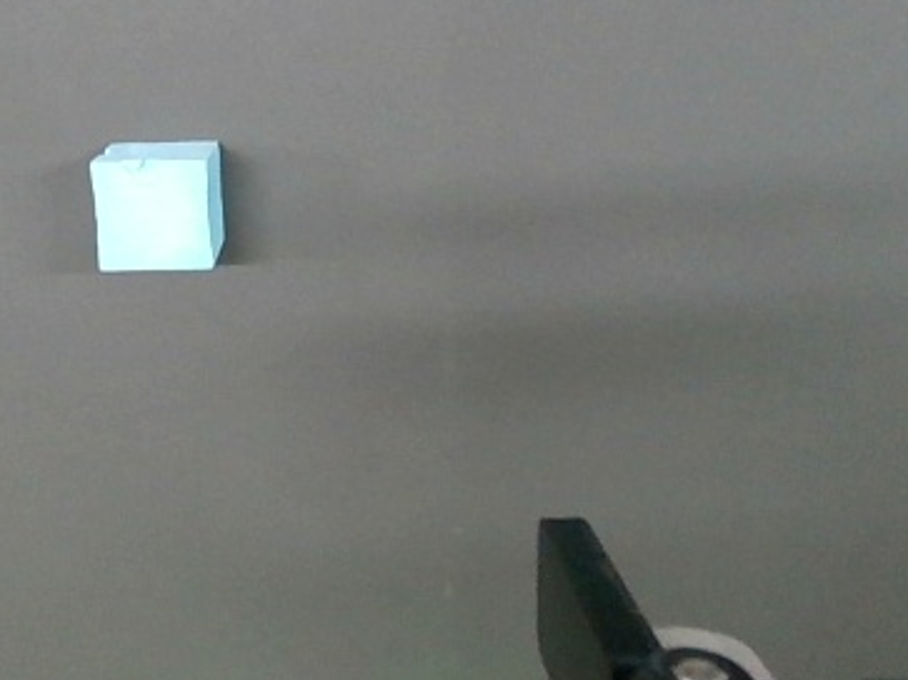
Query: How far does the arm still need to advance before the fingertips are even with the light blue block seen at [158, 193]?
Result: About 346 mm, forward only.
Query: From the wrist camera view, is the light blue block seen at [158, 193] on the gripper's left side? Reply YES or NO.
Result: YES
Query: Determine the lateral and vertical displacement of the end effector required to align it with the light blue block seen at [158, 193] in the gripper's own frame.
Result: You'd move 74 mm to the left and 45 mm up.
